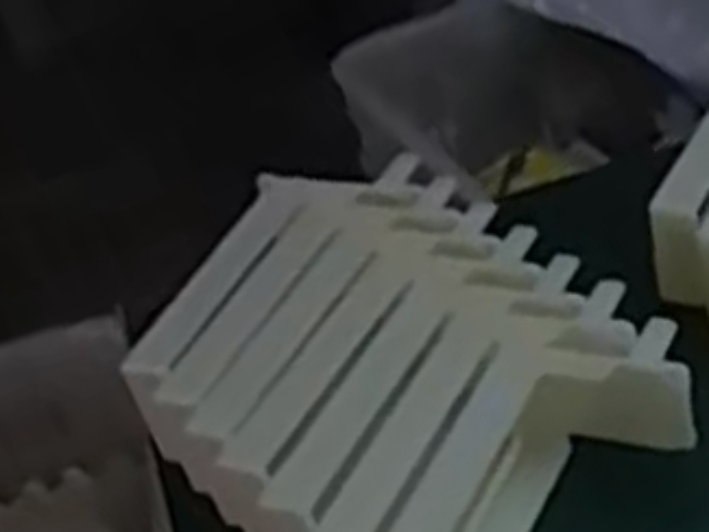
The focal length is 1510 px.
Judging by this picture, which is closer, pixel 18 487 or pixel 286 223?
pixel 286 223

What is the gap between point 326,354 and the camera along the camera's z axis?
0.558 m

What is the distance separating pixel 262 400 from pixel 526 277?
10.8 cm

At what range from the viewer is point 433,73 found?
1.130 metres

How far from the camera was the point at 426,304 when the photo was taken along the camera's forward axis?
22.41 inches

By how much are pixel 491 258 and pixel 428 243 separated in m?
0.027

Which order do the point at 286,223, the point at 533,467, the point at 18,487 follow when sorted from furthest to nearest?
1. the point at 18,487
2. the point at 286,223
3. the point at 533,467

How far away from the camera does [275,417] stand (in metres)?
0.536

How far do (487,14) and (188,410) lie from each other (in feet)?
2.075

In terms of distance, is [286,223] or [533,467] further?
[286,223]

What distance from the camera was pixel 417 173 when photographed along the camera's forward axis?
638mm

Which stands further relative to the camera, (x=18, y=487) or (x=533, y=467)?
(x=18, y=487)

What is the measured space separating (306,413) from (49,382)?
41.0 centimetres

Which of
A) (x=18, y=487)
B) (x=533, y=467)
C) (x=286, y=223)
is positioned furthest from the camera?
(x=18, y=487)

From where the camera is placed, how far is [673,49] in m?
1.098

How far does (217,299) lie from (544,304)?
127 mm

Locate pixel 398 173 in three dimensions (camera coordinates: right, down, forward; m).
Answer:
(0.019, -0.039, 0.641)

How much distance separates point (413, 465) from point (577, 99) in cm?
71.6

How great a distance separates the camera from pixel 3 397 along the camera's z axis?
91.9cm

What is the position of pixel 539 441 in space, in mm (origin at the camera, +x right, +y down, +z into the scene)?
(65, 62, 534)

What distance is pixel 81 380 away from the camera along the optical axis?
35.89 inches

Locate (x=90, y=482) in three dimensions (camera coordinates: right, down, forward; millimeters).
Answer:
(-157, 132, 948)

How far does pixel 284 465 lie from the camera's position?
0.519m
